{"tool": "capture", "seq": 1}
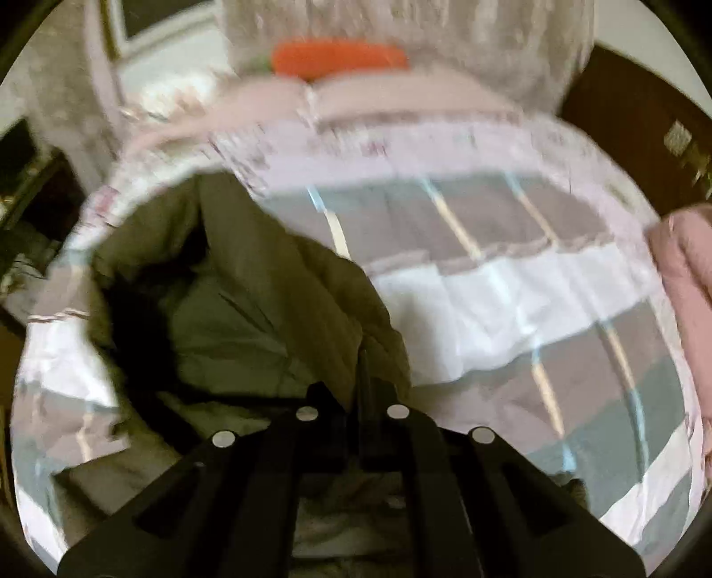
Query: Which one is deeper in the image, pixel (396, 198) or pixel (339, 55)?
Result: pixel (339, 55)
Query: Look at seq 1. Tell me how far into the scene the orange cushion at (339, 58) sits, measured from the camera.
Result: 0.702 m
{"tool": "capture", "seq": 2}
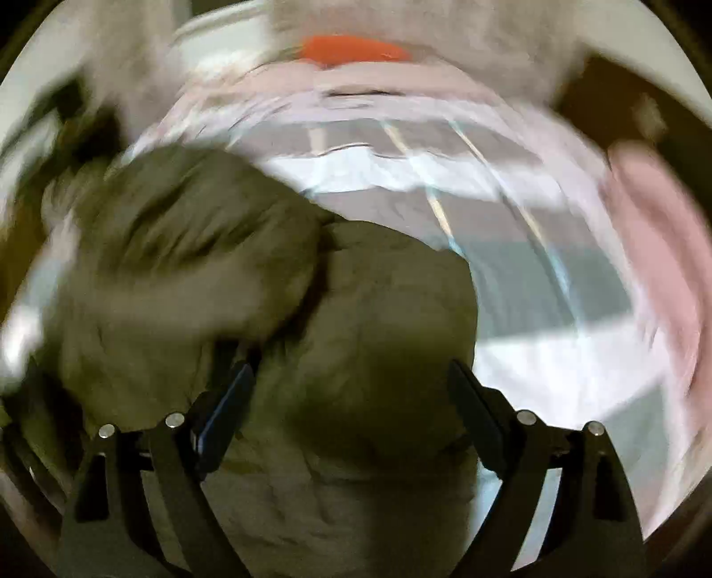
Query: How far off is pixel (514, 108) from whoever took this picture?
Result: 0.893 m
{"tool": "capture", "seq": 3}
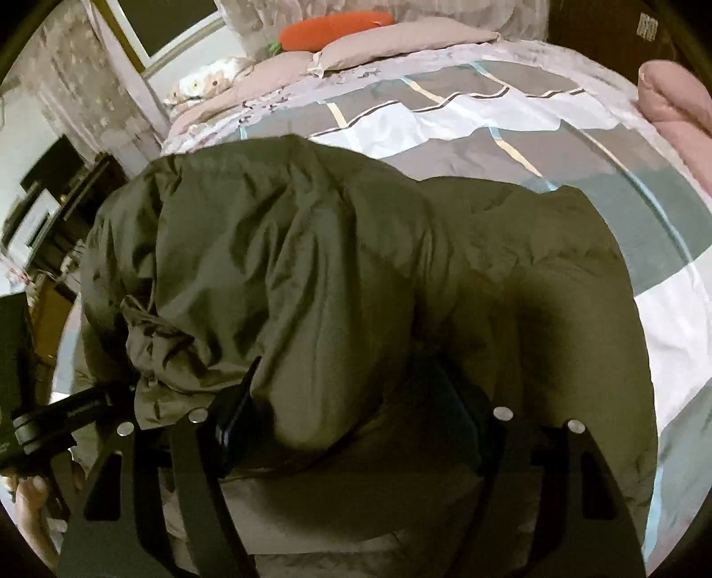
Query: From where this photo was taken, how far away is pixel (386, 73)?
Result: 0.548 m
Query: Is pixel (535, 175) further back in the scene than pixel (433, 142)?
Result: nope
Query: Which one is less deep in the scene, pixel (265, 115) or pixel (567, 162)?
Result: pixel (567, 162)
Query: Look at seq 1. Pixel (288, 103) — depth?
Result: 0.666 m
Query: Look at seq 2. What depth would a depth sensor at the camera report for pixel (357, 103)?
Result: 0.743 m
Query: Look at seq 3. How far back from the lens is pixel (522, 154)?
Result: 0.264 m
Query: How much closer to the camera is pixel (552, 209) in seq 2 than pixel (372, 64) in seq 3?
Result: 0.191 m
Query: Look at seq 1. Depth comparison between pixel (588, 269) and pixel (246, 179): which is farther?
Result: pixel (246, 179)
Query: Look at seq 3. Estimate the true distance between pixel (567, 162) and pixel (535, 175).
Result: 0.071 m
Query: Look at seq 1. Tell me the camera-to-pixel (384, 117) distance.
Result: 0.643 m
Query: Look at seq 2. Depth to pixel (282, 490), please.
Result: 0.191 m
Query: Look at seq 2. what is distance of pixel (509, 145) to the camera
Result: 0.609 m
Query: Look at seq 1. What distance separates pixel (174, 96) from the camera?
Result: 0.535 m
